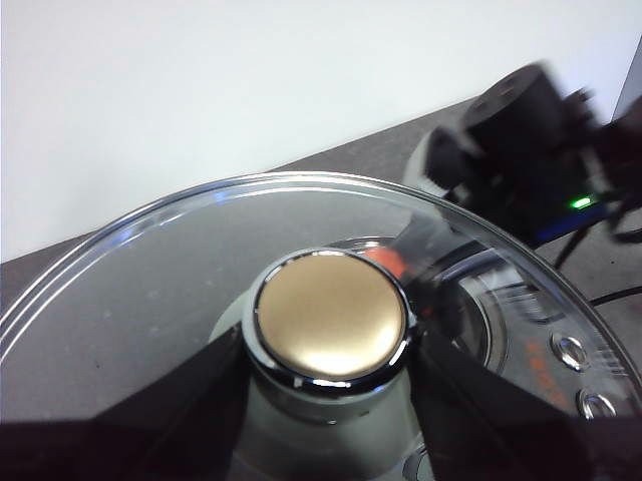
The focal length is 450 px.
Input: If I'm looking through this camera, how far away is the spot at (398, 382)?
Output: 11.7 centimetres.
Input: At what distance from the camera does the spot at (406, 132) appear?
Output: 103.8 centimetres.
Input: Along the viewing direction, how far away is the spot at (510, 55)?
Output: 113.8 centimetres.
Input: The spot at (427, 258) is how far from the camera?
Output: 20.1 centimetres.
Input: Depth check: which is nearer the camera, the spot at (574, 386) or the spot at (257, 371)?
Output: The spot at (257, 371).
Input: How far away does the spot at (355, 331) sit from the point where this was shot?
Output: 10.7 centimetres.
